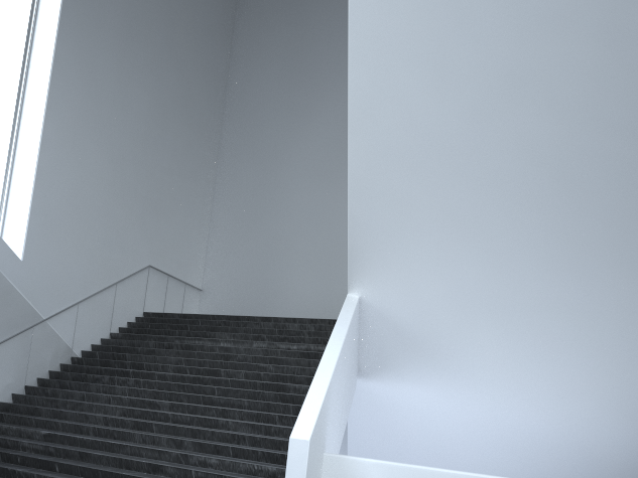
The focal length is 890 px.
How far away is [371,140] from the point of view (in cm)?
1301

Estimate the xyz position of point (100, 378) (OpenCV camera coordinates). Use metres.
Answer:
(-3.97, 2.54, 15.86)

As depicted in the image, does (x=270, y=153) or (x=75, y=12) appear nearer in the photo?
(x=75, y=12)

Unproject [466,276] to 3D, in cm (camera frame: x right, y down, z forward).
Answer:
(219, 57, 1363)

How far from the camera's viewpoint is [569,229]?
1197 cm

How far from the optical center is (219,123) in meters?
24.6

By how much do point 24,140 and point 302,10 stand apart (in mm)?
10472

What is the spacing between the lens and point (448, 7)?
1096cm

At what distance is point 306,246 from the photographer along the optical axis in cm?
2250

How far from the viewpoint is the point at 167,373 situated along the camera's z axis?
15538 millimetres

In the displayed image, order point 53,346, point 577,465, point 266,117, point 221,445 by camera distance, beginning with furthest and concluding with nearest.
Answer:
point 266,117 → point 53,346 → point 577,465 → point 221,445

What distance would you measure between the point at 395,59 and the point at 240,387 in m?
6.06

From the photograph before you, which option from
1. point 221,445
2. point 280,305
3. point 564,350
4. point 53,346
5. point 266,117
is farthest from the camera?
point 266,117

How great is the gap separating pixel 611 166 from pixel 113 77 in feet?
36.5

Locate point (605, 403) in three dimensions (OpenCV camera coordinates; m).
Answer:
(4.25, 2.46, 13.61)

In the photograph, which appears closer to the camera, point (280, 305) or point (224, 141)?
point (280, 305)

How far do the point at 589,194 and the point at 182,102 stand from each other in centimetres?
1294

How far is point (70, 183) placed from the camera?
673 inches

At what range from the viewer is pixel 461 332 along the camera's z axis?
14.5 m

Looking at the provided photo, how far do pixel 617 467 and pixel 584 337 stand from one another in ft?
9.00

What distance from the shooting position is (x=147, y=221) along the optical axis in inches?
806

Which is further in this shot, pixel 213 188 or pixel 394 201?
pixel 213 188

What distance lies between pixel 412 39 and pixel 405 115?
117 centimetres
